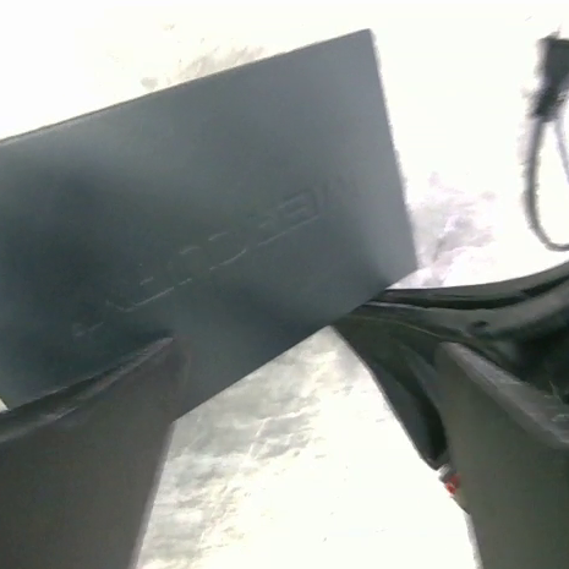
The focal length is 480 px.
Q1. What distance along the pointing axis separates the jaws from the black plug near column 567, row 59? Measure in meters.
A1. 0.179

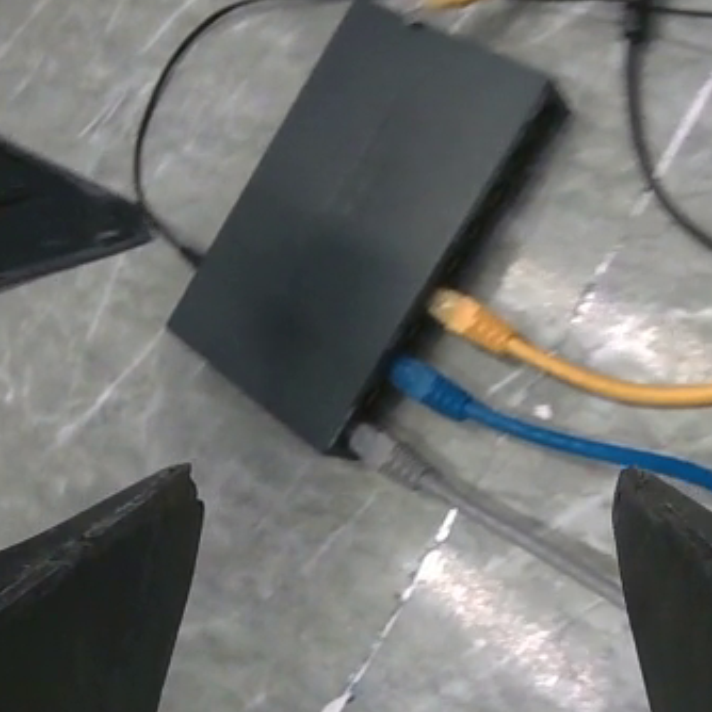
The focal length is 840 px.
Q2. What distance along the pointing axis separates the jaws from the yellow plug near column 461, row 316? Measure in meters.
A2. 0.130

